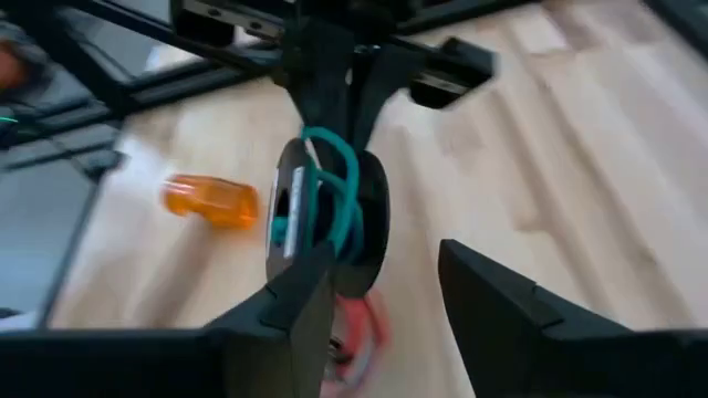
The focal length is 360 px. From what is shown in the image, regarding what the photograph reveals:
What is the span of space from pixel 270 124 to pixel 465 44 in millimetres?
322

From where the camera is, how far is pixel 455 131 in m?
0.392

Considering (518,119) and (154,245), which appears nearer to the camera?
(518,119)

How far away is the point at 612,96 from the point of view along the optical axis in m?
0.363

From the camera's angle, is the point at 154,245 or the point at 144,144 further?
the point at 144,144

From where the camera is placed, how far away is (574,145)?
0.344 metres

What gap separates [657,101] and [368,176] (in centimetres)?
35.8

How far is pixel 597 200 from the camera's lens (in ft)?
1.015

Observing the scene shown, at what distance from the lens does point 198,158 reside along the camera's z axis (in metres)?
0.474

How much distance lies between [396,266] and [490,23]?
1.174ft

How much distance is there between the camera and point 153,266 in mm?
395

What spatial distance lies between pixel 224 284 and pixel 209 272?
2.5 cm

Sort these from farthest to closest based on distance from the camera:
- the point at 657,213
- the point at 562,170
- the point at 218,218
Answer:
the point at 218,218 > the point at 562,170 > the point at 657,213

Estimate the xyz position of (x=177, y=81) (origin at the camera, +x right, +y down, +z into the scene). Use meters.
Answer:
(-0.278, -0.183, 0.569)

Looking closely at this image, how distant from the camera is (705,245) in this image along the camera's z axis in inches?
10.61

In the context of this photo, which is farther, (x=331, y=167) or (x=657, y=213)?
(x=657, y=213)

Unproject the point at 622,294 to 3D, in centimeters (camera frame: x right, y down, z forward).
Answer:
(20.2, 7.4, 26.6)

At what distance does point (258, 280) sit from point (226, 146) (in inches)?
8.03

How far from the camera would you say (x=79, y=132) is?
58.5cm

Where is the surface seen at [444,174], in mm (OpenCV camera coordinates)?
(94, -23, 365)

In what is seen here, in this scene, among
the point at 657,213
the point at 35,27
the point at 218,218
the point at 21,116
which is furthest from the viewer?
the point at 21,116

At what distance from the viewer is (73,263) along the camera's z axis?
0.429 meters

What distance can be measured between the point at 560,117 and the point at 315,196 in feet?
1.080
